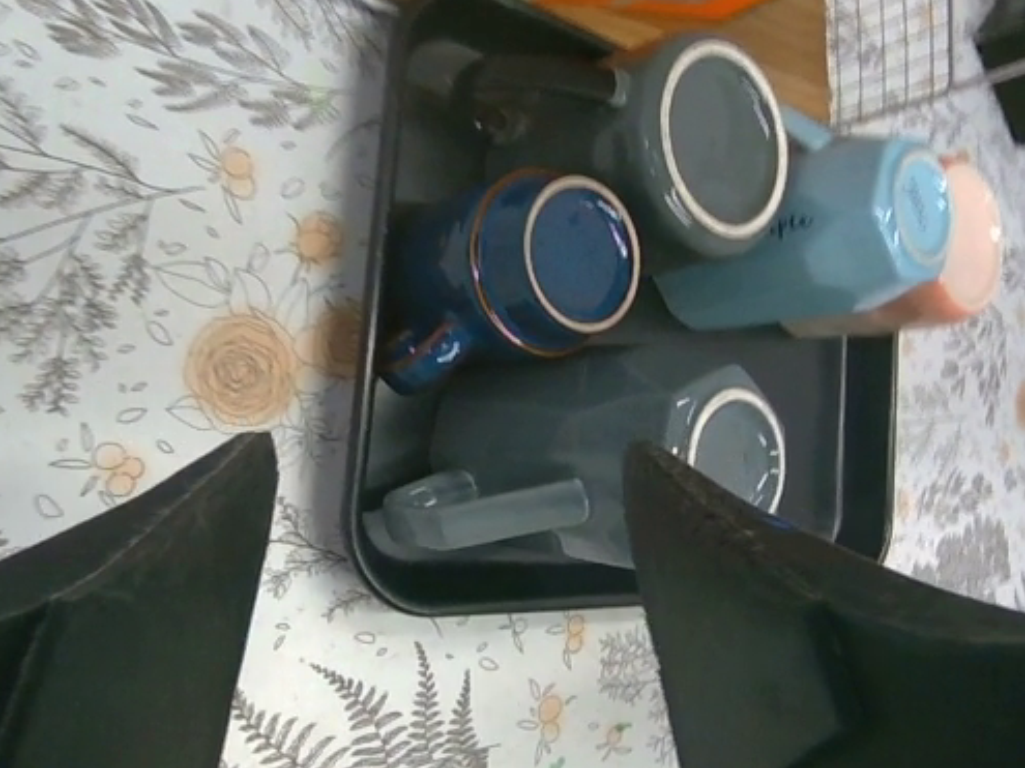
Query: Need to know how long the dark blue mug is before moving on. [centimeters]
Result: Approx. 9.0 cm
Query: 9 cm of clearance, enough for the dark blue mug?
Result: Yes
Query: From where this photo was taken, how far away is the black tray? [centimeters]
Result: Approx. 46.8 cm
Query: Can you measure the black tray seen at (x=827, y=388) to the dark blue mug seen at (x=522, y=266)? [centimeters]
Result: Approx. 29.8 cm
